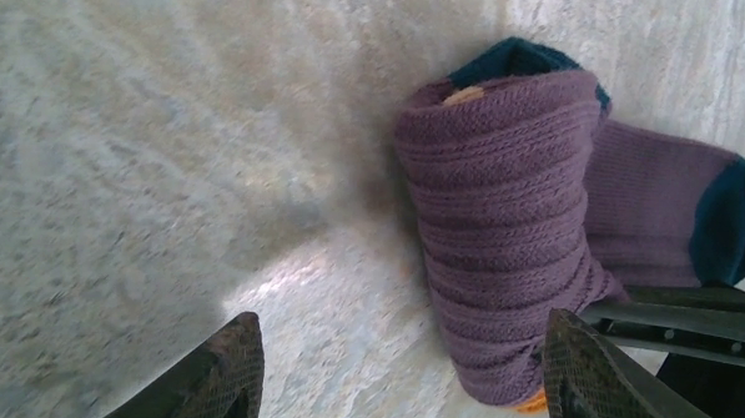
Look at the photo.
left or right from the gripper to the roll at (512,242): Right.
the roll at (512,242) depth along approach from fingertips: 2 centimeters.
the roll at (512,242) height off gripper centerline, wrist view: 1 centimeter up.
